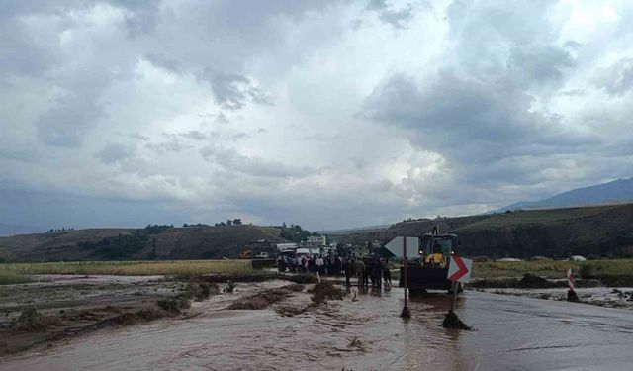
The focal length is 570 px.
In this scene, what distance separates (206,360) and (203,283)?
2476cm

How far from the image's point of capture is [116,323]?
1639 centimetres

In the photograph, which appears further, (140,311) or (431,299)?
(431,299)

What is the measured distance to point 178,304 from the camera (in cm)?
2156

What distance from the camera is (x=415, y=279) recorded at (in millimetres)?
25000

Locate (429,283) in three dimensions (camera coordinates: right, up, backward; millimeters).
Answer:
(4874, -4214, -24672)

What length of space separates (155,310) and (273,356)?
349 inches

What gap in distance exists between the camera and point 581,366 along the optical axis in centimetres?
1057

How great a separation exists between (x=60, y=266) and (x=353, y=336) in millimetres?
66411

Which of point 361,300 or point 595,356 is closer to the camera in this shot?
point 595,356

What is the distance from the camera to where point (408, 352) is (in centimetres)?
1191

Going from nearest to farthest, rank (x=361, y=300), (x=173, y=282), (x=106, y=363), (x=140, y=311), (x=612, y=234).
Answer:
(x=106, y=363) → (x=140, y=311) → (x=361, y=300) → (x=173, y=282) → (x=612, y=234)

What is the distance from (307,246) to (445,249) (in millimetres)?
44535

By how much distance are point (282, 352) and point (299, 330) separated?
10.2ft

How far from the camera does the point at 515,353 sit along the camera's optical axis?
11.9 meters

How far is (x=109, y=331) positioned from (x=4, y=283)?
31019 mm

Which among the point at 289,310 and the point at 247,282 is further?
the point at 247,282

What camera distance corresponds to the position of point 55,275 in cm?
5447

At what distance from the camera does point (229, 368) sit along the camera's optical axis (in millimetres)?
10188

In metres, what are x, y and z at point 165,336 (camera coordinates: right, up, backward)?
(-3.70, -3.72, -14.08)

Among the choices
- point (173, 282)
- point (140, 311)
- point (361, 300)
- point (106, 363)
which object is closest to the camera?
point (106, 363)

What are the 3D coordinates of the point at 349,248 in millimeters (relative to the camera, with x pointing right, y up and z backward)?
(3401, -6498, -58844)

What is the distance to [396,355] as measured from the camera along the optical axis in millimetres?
11586
